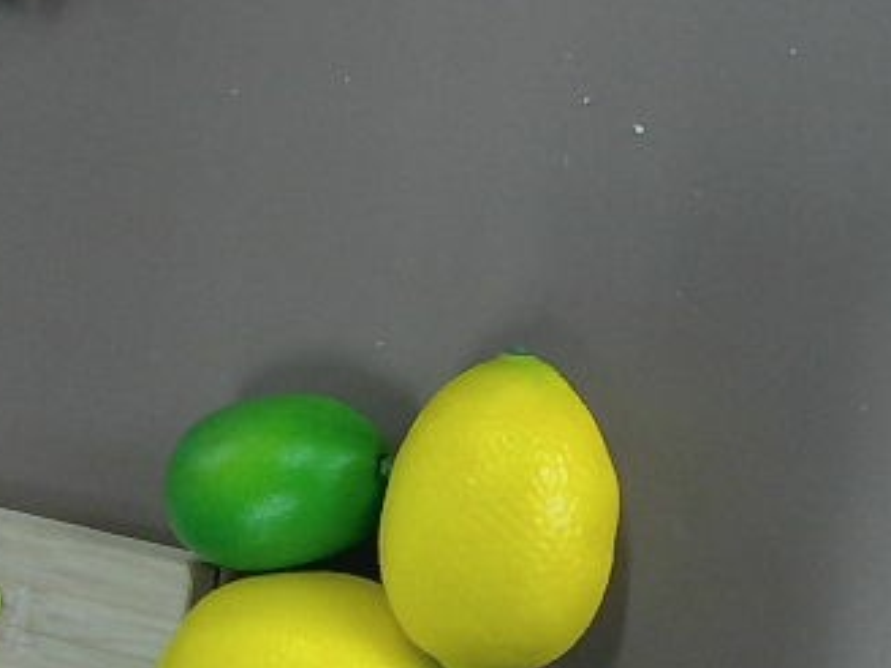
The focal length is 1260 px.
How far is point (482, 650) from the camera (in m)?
0.34
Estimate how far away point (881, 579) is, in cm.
36.3
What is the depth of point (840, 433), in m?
0.37
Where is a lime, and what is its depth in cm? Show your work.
Location: (275, 473)
Opposite edges: (275, 397), (275, 568)
Size in pixels = 568 − 397 = 171 px
Actual size ≈ 5.0 cm
Distance = focal length × actual size ÷ size in pixels = 1260 × 5.0 ÷ 171 = 36.8 cm
